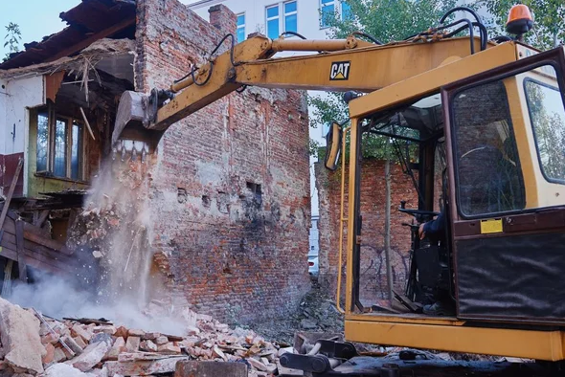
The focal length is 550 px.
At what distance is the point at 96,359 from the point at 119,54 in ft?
19.4

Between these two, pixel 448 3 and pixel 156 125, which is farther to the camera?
pixel 448 3

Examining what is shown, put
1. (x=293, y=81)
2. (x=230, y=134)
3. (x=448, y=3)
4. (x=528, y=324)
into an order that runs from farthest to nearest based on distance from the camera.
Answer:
(x=448, y=3)
(x=230, y=134)
(x=293, y=81)
(x=528, y=324)

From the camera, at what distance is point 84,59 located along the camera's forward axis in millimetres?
10394

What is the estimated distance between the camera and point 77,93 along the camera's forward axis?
12973 millimetres

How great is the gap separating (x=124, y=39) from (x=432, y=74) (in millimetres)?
7525

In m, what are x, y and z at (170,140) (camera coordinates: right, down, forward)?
(-2.10, -0.90, 10.08)

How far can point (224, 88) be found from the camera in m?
6.65

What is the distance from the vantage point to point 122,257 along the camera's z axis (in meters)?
9.51

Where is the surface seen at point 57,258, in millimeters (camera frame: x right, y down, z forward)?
(-4432, 1383, 10339)

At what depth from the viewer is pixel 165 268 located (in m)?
9.68

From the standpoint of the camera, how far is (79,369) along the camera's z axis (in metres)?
5.74

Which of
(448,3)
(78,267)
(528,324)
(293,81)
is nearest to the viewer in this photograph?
(528,324)

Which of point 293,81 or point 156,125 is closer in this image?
point 293,81

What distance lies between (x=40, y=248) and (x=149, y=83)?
3877 mm

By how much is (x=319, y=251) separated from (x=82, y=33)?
9.12 m

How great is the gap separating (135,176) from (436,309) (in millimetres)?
6727

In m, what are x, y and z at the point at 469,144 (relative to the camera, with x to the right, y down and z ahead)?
(1.18, -0.28, 3.62)

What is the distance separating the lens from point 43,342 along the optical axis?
19.8ft

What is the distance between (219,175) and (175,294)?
2.80 metres

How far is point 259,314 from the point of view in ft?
40.5

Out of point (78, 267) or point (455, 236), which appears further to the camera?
point (78, 267)

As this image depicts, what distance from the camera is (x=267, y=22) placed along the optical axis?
27.0 metres
